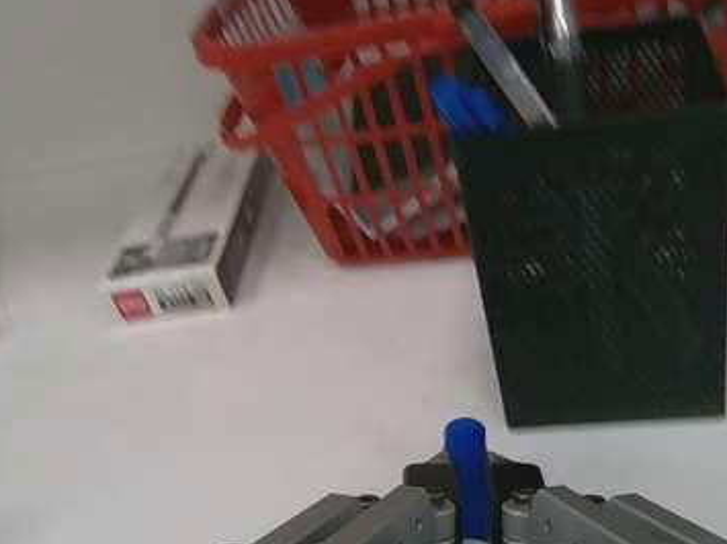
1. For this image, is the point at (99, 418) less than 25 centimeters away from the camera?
no
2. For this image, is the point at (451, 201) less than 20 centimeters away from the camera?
no
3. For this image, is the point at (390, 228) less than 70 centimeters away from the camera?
yes
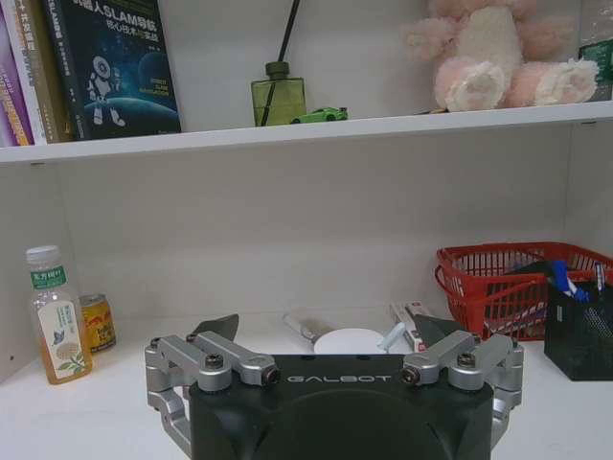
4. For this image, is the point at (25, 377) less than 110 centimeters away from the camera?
yes
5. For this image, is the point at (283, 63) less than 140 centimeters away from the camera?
yes
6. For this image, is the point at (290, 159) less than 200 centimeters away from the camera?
yes
